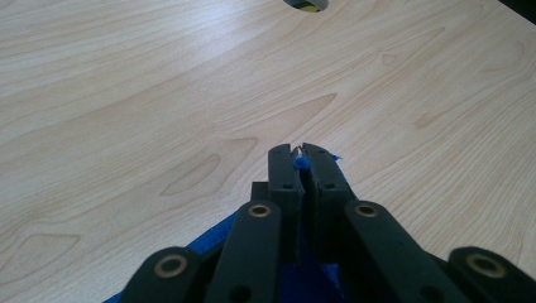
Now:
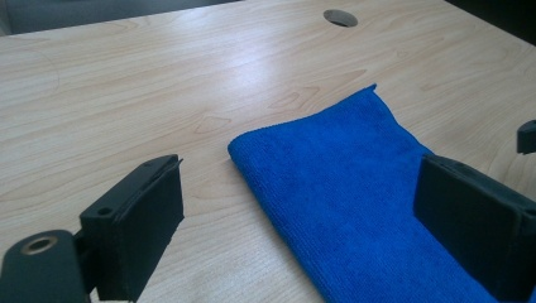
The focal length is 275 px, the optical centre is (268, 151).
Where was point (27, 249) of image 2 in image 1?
on the gripper
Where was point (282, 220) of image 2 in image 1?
out of view
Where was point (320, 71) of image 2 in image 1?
[263, 102]
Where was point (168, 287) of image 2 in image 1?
out of view
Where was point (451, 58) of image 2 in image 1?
[456, 63]
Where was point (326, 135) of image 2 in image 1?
hidden
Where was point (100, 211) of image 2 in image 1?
on the gripper
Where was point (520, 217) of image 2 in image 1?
on the gripper
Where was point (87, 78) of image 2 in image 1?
out of view
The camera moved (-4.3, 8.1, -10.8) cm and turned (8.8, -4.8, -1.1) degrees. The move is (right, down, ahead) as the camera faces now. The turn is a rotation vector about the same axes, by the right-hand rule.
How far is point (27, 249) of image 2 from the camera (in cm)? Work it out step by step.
In image 1: it moves with the camera, so can't triangulate
Depth by eye ≈ 5.6 cm
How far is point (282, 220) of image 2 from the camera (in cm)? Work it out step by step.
In image 1: out of view, so can't triangulate
Depth by eye ≈ 16.3 cm
